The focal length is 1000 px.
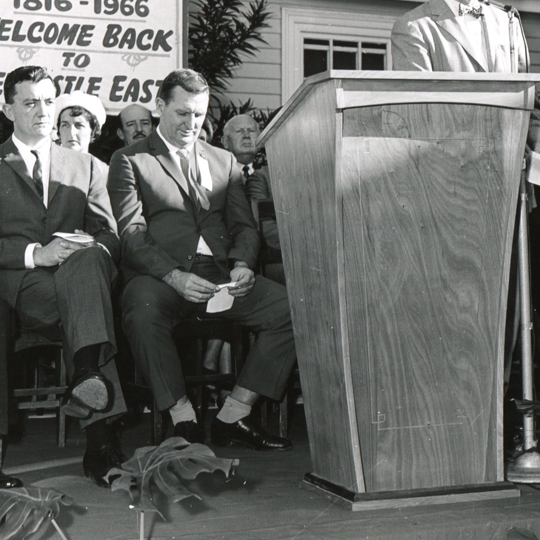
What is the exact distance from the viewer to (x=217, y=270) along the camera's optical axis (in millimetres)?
4322

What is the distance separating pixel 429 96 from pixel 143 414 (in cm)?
278

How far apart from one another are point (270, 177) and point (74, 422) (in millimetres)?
2102

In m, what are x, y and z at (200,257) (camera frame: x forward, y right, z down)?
(4.29, -0.30, -0.05)

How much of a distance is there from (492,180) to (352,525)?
40.5 inches

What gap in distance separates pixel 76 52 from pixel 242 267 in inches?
147

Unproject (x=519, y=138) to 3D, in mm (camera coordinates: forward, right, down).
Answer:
(2883, 713, -377)

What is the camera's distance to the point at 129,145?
446 cm

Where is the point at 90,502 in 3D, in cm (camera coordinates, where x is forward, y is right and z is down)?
(305, -54, 70)

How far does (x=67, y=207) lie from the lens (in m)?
4.10

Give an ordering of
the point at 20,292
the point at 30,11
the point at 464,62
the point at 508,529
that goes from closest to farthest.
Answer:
the point at 508,529
the point at 464,62
the point at 20,292
the point at 30,11

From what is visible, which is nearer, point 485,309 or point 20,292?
point 485,309

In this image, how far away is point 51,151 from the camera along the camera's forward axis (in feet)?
13.7

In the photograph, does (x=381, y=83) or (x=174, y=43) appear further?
(x=174, y=43)

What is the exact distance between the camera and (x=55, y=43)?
7249 mm

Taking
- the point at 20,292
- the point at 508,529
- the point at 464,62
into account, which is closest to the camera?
the point at 508,529

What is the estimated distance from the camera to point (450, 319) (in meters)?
2.85

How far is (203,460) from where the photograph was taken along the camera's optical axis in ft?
7.44

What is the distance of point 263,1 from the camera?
8.78m

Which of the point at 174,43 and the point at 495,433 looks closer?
the point at 495,433

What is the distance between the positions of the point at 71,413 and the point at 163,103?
5.07 ft

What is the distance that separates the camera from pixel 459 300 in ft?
9.36

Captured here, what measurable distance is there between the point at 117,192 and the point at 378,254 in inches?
69.8
